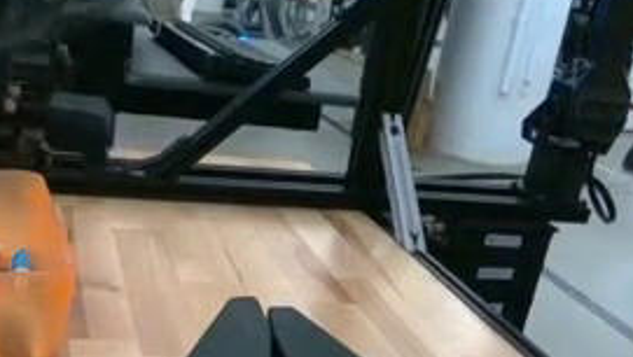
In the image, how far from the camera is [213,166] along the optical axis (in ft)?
2.63

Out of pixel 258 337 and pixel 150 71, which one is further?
pixel 150 71

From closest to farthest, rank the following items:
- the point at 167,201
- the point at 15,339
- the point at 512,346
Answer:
the point at 15,339 < the point at 512,346 < the point at 167,201

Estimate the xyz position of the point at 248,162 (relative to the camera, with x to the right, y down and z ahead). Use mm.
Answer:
(-77, -18, 839)

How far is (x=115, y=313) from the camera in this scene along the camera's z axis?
1.665 ft

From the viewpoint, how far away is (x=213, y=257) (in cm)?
62.6

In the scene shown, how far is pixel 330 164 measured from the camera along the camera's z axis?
0.90m

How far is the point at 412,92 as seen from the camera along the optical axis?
2.728 feet

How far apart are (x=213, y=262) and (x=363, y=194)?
24.0 centimetres

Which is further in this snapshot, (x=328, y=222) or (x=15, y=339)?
(x=328, y=222)

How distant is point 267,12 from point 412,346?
3.93 metres

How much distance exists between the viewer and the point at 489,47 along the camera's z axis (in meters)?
3.85

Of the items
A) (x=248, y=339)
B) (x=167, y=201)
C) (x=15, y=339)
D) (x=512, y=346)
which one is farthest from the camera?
(x=167, y=201)

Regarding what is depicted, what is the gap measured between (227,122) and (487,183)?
13.83 inches

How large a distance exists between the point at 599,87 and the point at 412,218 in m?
0.32

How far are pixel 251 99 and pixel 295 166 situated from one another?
112mm

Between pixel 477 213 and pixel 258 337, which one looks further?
pixel 477 213

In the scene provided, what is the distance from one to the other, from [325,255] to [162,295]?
6.98 inches

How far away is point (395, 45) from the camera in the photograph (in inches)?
31.74

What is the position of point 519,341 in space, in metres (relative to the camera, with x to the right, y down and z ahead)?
(0.147, 0.121, 0.579)

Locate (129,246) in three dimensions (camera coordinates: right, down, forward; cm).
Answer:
(-15.7, 5.7, 62.0)

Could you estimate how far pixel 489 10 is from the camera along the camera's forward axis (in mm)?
3842

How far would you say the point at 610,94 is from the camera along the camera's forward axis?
3.071 feet
